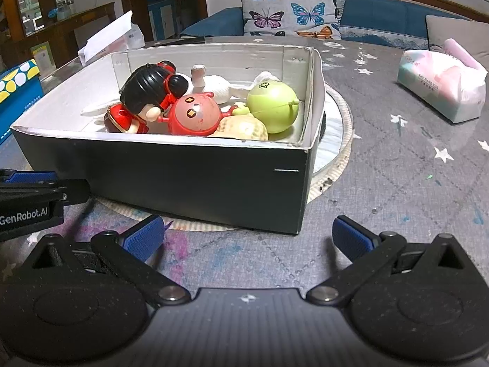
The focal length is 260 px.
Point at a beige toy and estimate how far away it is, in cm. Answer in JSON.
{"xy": [245, 129], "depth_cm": 19.7}
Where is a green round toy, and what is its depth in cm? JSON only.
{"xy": [274, 106], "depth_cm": 21.9}
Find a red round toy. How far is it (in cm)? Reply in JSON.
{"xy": [194, 117], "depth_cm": 20.4}
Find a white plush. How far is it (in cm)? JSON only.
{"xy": [213, 83], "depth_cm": 27.7}
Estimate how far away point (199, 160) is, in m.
0.139
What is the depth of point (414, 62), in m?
0.296
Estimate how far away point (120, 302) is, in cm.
4.8
